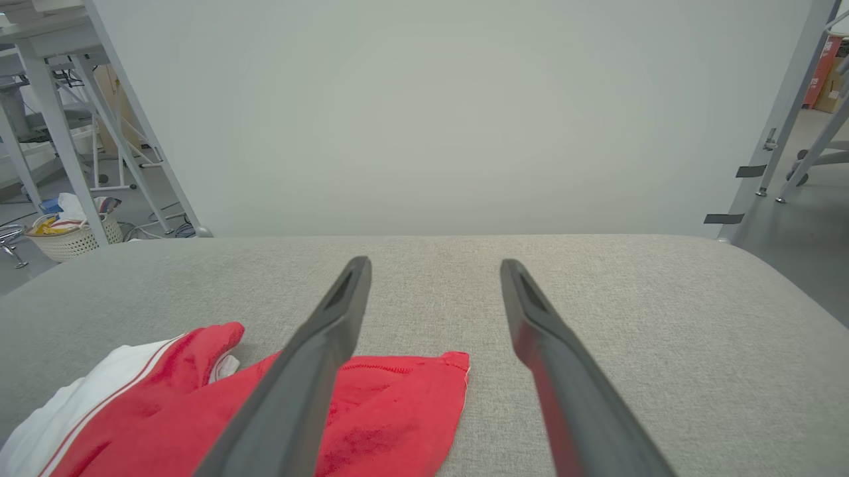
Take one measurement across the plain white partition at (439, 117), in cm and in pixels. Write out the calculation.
Real span: about 117.1 cm
Opposite edges: (148, 117), (767, 117)
Span in pixels = 767 - 148 = 619 px
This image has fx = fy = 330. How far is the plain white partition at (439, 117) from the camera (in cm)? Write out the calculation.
Distance from the camera = focal length * real span / span in pixels = 330 * 117.1 / 619 = 62.4 cm
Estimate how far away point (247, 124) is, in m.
0.654
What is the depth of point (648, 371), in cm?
25.5
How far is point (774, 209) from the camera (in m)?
1.362
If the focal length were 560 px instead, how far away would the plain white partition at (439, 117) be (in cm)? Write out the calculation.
Distance from the camera = focal length * real span / span in pixels = 560 * 117.1 / 619 = 105.9 cm
